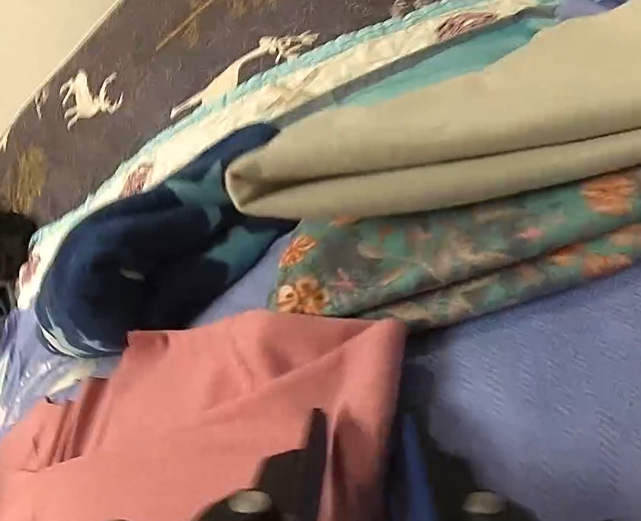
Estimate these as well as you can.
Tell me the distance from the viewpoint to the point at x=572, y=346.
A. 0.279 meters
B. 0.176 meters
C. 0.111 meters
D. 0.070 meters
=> C
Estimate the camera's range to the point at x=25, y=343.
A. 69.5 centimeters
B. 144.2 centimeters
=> A
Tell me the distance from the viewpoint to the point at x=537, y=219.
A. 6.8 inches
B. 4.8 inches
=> B
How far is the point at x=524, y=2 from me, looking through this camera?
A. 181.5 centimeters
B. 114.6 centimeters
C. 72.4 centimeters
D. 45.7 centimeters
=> D
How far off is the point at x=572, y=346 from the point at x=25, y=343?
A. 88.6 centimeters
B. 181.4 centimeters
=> A
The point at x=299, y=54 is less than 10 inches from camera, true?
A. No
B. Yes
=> A
